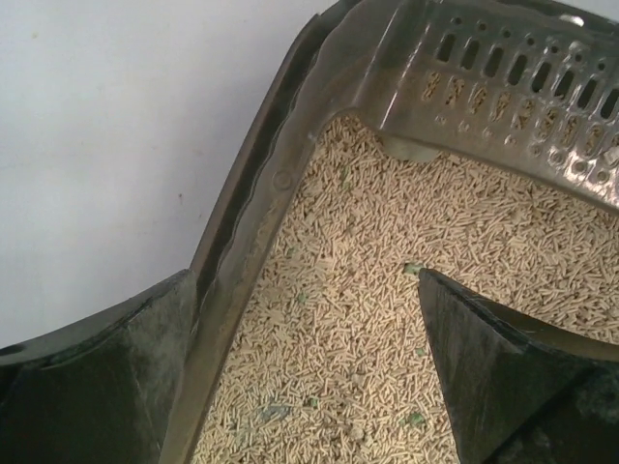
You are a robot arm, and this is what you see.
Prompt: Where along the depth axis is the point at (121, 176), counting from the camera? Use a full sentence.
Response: Seen from the camera, the point at (121, 176) lies at a depth of 8.6 inches.

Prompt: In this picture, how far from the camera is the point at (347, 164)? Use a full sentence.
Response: In this image, the depth of the point at (347, 164) is roughly 7.7 inches.

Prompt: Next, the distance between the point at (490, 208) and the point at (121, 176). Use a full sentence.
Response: Measured point to point, the point at (490, 208) and the point at (121, 176) are 8.2 inches apart.

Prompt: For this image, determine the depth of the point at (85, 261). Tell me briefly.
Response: The camera depth at the point at (85, 261) is 8.7 inches.

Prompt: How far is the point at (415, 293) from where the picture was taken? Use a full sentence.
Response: Measured from the camera, the point at (415, 293) is 8.3 inches away.

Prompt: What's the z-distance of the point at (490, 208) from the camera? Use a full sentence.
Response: The estimated depth of the point at (490, 208) from the camera is 7.7 inches.

